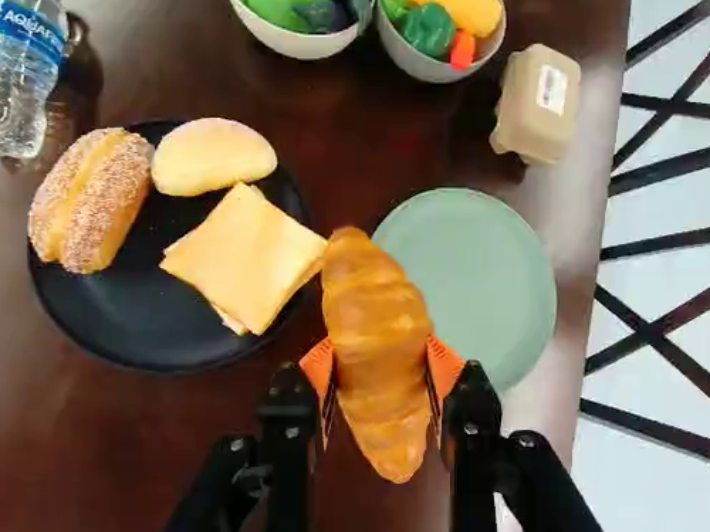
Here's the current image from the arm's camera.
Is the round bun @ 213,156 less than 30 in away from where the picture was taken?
yep
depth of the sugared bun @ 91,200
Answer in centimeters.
29.9 cm
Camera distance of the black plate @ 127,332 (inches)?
13.1 in
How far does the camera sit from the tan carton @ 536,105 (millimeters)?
400 mm
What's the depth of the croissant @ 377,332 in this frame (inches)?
6.4 in
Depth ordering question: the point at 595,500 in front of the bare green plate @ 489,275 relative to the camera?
nope
